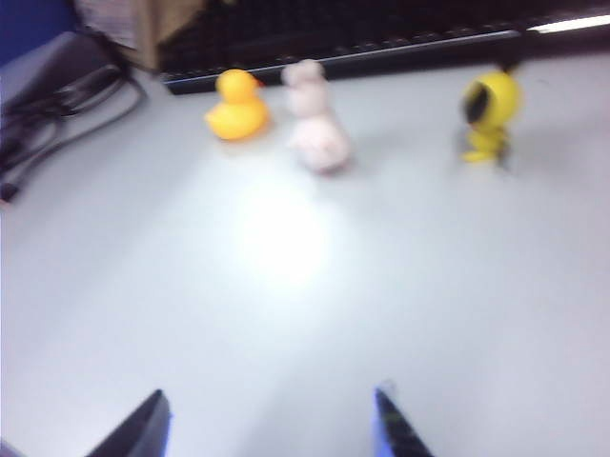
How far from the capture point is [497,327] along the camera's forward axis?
0.19m

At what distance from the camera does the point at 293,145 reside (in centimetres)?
29.4

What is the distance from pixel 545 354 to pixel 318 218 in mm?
138

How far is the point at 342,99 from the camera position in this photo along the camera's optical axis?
35.2cm

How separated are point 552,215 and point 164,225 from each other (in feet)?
0.78

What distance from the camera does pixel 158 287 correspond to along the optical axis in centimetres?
26.0

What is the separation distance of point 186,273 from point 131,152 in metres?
0.17

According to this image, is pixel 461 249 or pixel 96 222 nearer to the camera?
pixel 461 249

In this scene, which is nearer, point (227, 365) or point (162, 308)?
point (227, 365)

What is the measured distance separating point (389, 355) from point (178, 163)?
23.7 cm

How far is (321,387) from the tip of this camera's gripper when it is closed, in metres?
0.10

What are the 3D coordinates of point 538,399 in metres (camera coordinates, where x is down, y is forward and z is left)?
(0.066, 0.166, -0.087)

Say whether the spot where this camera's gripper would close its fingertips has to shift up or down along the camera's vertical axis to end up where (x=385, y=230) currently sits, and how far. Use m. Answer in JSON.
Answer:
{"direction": "up", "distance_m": 0.035}

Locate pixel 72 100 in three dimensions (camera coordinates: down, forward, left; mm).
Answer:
(-142, 488, 266)

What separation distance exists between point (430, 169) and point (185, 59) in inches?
10.93

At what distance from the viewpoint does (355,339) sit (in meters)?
0.20

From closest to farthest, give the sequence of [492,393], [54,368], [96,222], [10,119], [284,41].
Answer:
[492,393] → [54,368] → [96,222] → [284,41] → [10,119]

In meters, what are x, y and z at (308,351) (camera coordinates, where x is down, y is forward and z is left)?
(0.059, 0.205, 0.001)

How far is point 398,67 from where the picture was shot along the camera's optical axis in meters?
0.36

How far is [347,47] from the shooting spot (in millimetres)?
356

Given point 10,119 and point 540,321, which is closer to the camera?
point 540,321

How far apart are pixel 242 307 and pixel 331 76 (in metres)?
0.23

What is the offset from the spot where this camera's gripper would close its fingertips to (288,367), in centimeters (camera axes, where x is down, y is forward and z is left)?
(2.8, 10.6, 0.1)

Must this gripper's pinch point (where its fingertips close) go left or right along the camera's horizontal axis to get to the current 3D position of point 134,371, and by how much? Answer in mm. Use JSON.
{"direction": "left", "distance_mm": 81}

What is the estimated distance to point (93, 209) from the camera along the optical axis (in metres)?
0.33

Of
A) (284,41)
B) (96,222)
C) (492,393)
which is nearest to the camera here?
(492,393)

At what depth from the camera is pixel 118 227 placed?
312 mm
